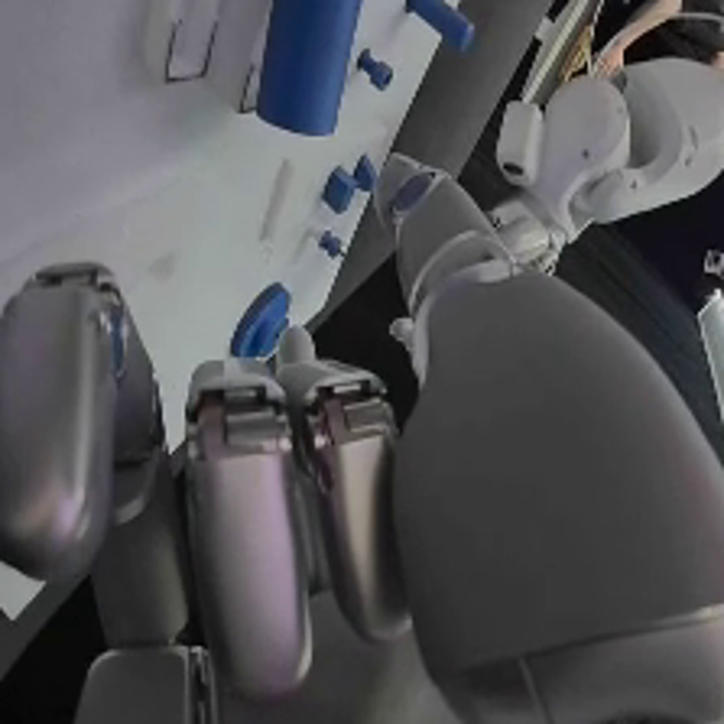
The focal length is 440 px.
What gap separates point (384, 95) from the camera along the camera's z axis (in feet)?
0.964

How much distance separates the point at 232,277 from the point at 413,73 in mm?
188

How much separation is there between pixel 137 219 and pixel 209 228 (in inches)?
2.14

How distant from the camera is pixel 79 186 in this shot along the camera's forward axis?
0.441 feet

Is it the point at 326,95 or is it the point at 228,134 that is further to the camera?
the point at 228,134

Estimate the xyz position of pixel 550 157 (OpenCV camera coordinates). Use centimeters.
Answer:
(16.4, -14.4, 34.1)

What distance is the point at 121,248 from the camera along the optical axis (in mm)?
171

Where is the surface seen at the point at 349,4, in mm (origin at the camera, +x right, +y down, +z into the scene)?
(-7, -100, 133)

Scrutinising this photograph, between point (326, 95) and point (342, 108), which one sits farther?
point (342, 108)

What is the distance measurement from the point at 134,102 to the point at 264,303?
199 mm

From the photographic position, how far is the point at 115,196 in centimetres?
15.2

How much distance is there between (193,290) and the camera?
0.243 m

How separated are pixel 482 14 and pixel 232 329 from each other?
13.11 inches

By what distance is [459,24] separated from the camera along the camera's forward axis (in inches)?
8.58

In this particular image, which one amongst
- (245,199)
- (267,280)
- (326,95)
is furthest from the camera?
(267,280)

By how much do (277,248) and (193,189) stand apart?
11.8 cm

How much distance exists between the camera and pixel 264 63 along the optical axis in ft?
0.479

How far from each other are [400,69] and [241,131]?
0.487ft

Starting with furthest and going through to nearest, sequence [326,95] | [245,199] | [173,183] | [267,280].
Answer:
[267,280] → [245,199] → [173,183] → [326,95]

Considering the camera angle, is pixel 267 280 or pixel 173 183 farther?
pixel 267 280

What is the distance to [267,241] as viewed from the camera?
0.951 ft

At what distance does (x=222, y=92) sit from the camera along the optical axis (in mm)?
149

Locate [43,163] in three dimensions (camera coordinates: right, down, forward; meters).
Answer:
(-0.104, -0.047, 0.116)
